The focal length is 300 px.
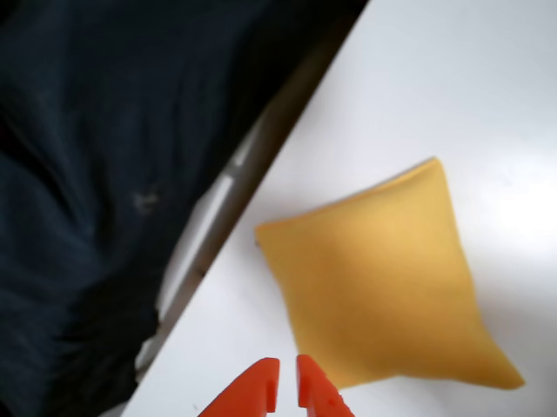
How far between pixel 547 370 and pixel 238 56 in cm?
29.3

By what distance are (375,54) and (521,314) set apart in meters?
0.15

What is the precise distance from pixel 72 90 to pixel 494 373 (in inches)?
13.88

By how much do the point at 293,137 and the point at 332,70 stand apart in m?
0.04

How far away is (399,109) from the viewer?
6.21 inches

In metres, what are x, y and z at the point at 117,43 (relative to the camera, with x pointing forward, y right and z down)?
(0.231, -0.121, -0.131)

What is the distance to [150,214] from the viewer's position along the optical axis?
330 mm

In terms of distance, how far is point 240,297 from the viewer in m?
0.22

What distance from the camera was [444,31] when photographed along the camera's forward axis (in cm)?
14.4

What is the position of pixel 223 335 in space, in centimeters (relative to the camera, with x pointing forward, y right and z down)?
(23.8, -4.2, 9.6)

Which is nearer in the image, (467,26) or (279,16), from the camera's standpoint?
(467,26)

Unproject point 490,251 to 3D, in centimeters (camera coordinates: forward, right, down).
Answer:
(15.4, 10.9, 1.9)

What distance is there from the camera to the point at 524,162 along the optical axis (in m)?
0.14

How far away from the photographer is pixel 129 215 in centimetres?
32.5

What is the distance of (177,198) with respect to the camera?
0.33 meters

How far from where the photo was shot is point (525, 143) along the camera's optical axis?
14.0 centimetres

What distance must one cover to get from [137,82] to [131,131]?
45mm

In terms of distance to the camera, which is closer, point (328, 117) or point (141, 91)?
point (328, 117)

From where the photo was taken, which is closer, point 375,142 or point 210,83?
point 375,142

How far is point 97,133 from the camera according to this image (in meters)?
0.27

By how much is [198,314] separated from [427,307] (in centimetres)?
16.9
